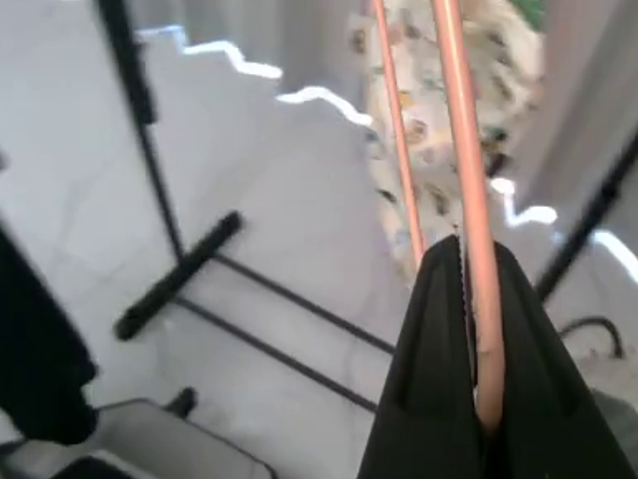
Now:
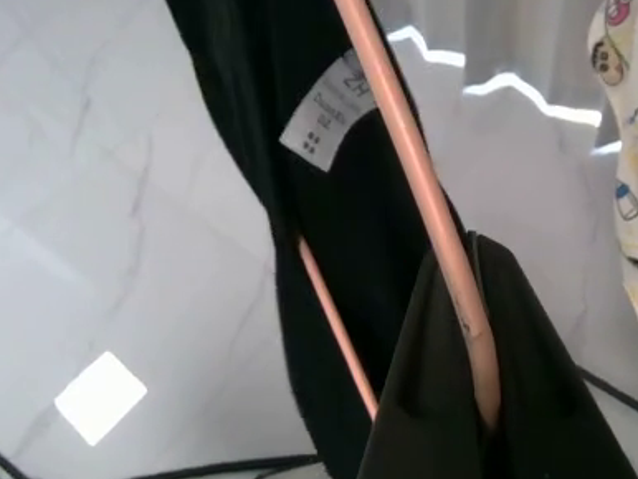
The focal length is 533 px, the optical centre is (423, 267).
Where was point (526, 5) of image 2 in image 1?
[330, 26]
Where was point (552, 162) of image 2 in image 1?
[355, 165]
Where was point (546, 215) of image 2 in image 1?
[348, 208]
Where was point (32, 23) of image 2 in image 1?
out of view
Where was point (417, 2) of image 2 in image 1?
[232, 13]
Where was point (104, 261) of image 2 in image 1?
out of view
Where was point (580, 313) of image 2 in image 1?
[376, 289]
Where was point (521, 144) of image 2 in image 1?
[328, 149]
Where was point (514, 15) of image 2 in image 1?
[320, 34]
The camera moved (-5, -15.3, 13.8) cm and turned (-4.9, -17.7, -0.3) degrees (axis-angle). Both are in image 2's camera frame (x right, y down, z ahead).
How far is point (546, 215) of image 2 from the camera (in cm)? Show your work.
Same point in image 1: (348, 208)
Lens distortion: small
With the camera's turn undone = (348, 208) rotated by (4.9, 17.7, 0.3) degrees = (515, 161)
Disparity in y = 161 − 215 = -54 px
Pixels from centre = 161 − 267 = -106 px
Depth = (focal length × move down − pixels from centre × move ahead) / disparity = (533 × (-15.3) − (-106) × 13.8) / (-54) = (-8154.9 − (-1462.8)) / (-54) = -6692.1 / (-54) = 123.9 cm
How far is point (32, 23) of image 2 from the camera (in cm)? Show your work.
Same point in image 1: out of view, so can't triangulate
Estimated depth ≈ 166.7 cm
